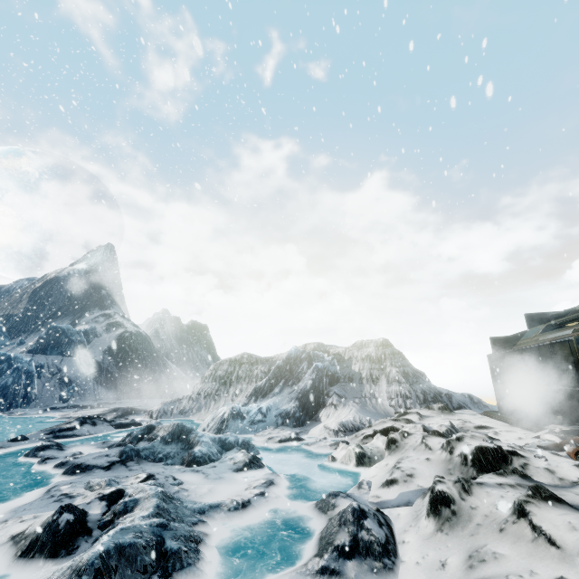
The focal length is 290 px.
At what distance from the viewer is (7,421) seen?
22.9 meters

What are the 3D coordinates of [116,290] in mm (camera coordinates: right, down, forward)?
(-38711, 303, 64688)

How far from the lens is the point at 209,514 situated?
6.05m

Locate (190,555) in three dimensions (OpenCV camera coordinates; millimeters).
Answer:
(-1539, 4138, 4496)

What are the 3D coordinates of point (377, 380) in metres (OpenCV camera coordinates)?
(5.90, 6.08, 19.36)

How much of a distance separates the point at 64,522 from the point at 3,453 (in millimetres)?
10878

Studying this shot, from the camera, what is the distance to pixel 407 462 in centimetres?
775

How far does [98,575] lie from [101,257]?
7530cm

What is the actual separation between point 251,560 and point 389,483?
3.62m

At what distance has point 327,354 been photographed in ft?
82.3

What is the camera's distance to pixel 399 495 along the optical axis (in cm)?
653

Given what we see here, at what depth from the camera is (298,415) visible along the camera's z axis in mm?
16922

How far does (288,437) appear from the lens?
13203 mm

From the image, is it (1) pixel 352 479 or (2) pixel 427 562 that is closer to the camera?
(2) pixel 427 562

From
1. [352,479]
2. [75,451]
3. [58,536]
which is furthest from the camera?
[75,451]

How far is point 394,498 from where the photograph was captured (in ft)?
21.2

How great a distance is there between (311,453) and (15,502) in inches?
348

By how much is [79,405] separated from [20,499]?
2533cm

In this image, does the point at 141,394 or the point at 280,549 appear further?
the point at 141,394

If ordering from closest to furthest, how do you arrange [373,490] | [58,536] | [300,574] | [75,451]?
[300,574] → [58,536] → [373,490] → [75,451]

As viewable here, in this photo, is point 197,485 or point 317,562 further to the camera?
point 197,485

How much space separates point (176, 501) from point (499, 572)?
18.8 feet

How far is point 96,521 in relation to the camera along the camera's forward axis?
544cm
